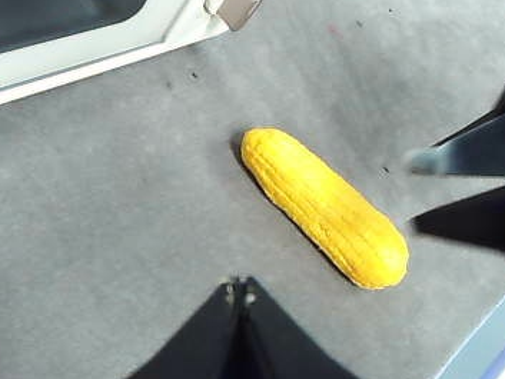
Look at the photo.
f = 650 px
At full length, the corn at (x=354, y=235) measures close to 13.5 centimetres.
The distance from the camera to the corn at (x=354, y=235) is 40.6 centimetres.
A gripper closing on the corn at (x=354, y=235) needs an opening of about 4.2 centimetres.
